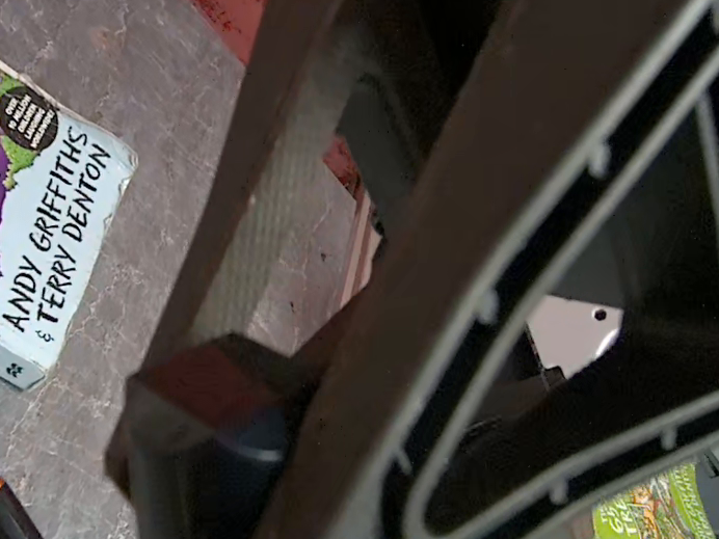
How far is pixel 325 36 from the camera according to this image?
94 mm

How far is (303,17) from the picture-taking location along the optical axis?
0.10 m

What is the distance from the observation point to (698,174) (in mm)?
82

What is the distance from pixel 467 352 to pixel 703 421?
3.7 cm

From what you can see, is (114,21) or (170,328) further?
(114,21)

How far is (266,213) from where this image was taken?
0.09 metres

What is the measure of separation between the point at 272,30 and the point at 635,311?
0.06 meters

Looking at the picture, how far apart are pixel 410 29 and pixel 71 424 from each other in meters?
0.28

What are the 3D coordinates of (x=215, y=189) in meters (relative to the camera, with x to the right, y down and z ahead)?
(-0.019, -0.010, 0.091)

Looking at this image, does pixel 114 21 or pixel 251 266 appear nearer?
pixel 251 266

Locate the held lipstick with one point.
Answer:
(213, 527)

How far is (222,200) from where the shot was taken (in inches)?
3.47

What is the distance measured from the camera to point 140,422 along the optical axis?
6.4 centimetres

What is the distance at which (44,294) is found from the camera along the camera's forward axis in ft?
1.01

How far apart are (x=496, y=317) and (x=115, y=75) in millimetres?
459

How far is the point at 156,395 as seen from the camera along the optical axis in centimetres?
6.5

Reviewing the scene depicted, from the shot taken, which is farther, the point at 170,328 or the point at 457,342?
the point at 170,328

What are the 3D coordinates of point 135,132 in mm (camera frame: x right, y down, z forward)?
(-153, -86, 455)
